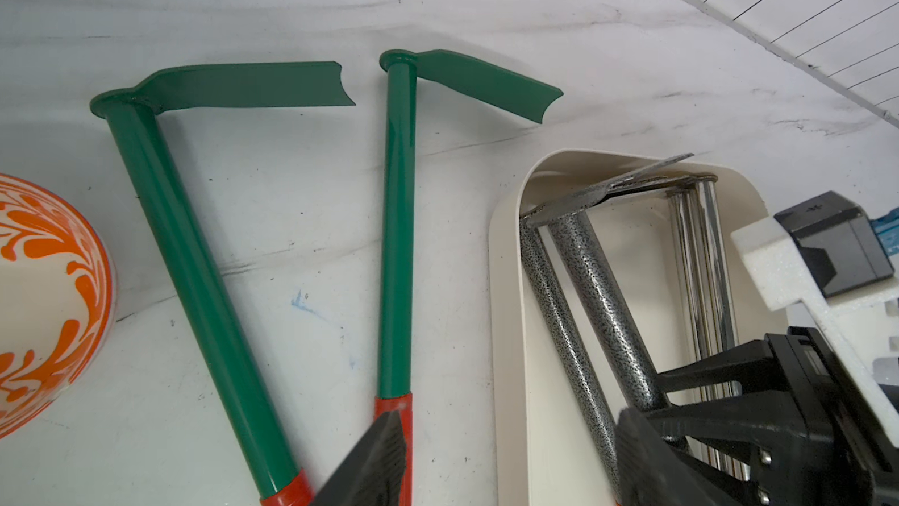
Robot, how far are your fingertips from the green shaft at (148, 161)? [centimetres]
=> Approximately 24.2 centimeters
